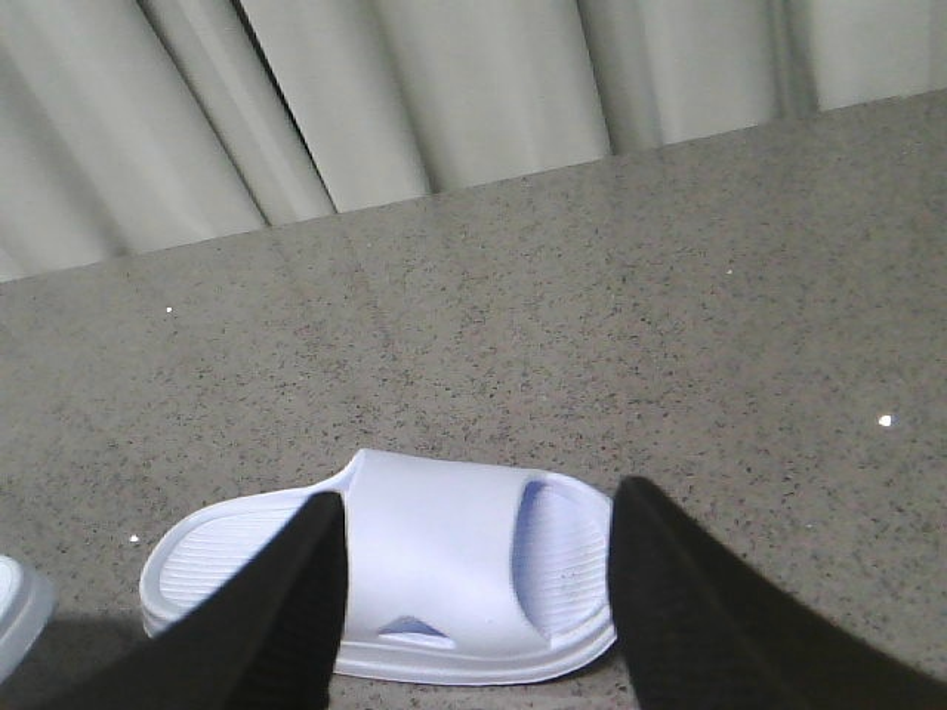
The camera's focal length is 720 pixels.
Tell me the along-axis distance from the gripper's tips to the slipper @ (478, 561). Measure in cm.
The slipper @ (478, 561): 14.4 centimetres.
